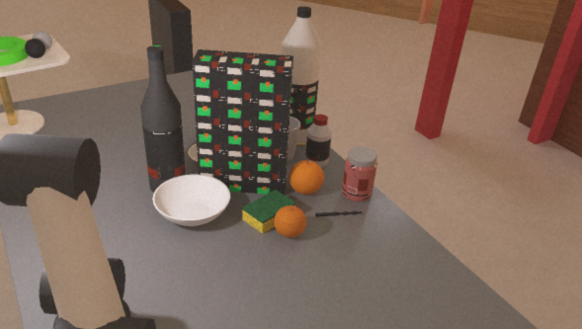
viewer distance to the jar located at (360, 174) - 1.097 m
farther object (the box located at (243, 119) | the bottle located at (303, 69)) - the bottle
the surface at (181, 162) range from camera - 1.105 m
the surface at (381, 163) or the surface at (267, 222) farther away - the surface at (381, 163)
